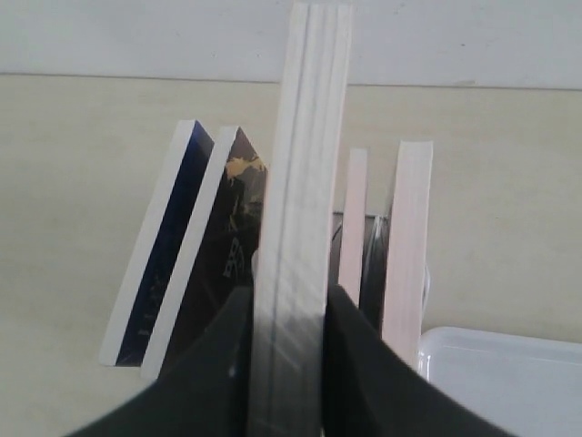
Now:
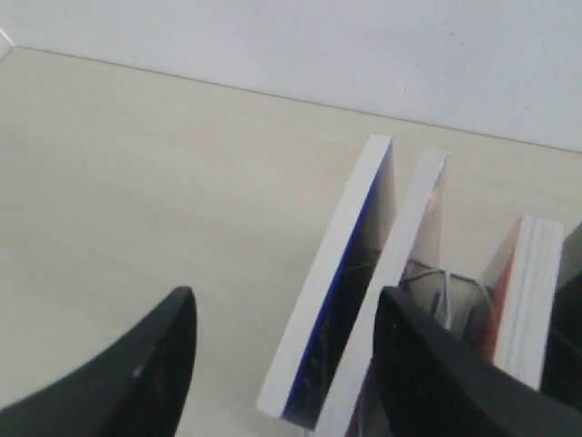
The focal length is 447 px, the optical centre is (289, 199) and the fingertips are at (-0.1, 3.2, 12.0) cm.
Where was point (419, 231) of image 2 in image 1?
[219, 192]
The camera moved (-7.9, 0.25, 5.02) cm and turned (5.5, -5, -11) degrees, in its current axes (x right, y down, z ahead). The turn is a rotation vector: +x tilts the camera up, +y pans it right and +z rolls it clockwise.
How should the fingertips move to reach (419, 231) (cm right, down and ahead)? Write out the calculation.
Match in image 1: (219, 192)
Lens distortion: small
Without the rotation = (219, 192) rotated by (-5.5, 5, 11) degrees = (257, 225)
Shift in x = 257 - 419 = -162 px
Pixels from centre = 257 - 289 = -32 px
Depth = (focal length * move right - pixels from centre * move ahead) / shift = (447 * (-7.9) - (-32) * 5.02) / (-162) = (-3531.3 - (-160.64)) / (-162) = -3370.66 / (-162) = 20.8 cm
Right of the camera = (x - centre x) * depth / focal length = (419 - 289) * 20.8 / 447 = 6.0 cm
Down from the camera = (y - centre y) * depth / focal length = (231 - 199) * 20.8 / 447 = 1.5 cm
Offset = (right, down, depth) - fingertips = (6.0, 1.5, 20.8) - (-0.1, 3.2, 12.0) = (6.1, -1.7, 8.8) cm
If I closed now, would that point be between the fingertips? no
